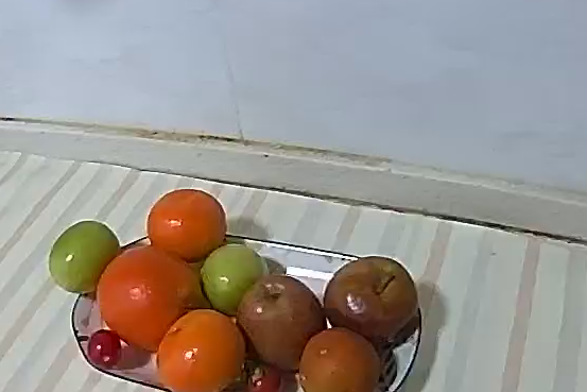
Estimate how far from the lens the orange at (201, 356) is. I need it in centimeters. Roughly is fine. About 43 cm from the camera.
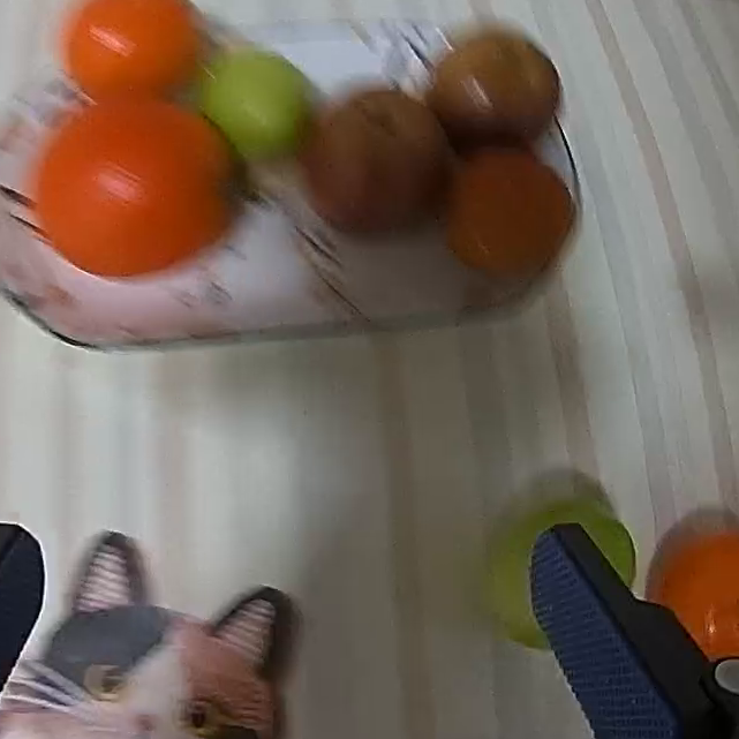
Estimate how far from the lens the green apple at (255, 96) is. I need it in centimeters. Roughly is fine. About 28 cm from the camera.
